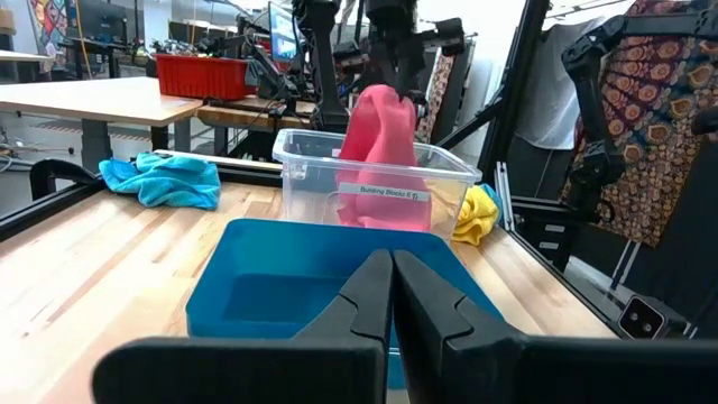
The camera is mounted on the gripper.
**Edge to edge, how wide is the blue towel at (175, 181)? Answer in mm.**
approx. 79 mm

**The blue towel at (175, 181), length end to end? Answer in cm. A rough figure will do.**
approx. 18 cm

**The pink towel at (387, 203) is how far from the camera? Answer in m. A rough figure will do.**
approx. 0.45 m

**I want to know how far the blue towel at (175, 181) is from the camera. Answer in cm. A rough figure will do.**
approx. 58 cm

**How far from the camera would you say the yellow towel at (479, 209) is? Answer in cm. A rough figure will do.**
approx. 66 cm

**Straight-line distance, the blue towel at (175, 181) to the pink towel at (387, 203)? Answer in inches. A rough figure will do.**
approx. 14 in

